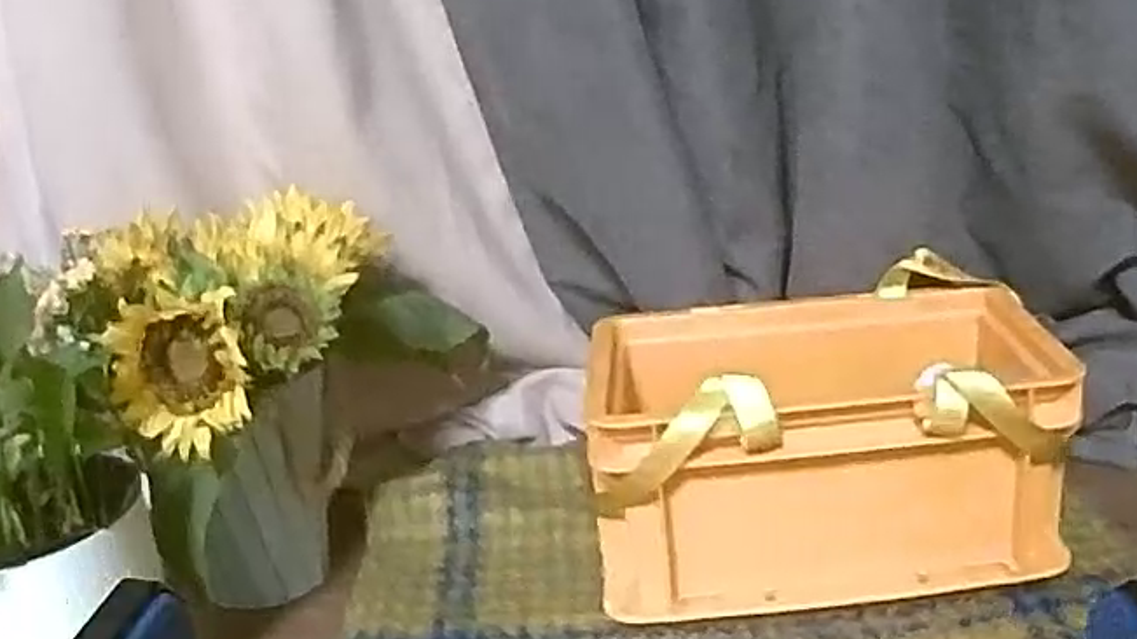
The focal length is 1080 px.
Input: After a top-bottom mirror of this image, would the vase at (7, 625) sit in the left or right half?
Output: left
Input: Is the vase neither right of the centre nor in the exact middle of the photo?
Output: yes
